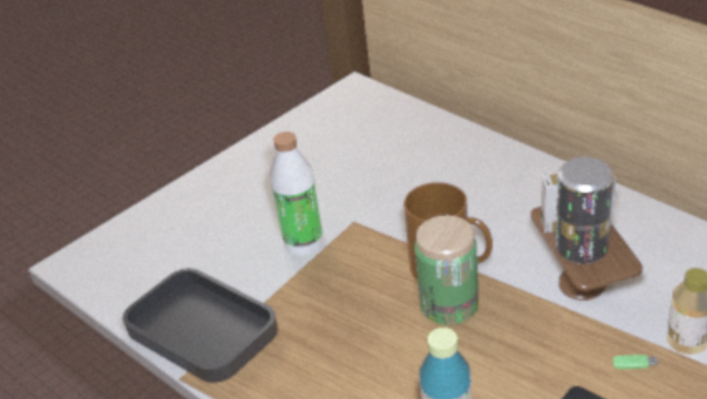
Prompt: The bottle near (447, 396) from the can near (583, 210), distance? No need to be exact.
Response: Around 0.3 meters, point to point.

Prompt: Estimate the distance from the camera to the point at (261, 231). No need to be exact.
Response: The point at (261, 231) sits about 1.4 meters away.

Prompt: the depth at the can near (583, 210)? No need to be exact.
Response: I'd say 1.1 meters.

